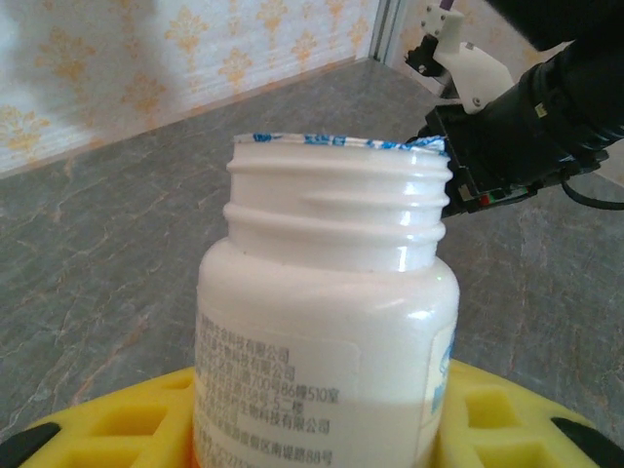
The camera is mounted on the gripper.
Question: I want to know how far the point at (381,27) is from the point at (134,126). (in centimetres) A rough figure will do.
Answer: ~51 cm

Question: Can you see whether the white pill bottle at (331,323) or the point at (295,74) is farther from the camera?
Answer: the point at (295,74)

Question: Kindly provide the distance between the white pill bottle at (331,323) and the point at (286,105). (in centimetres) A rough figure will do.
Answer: ~55 cm

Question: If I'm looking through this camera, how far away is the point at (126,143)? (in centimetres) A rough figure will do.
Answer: ~46 cm

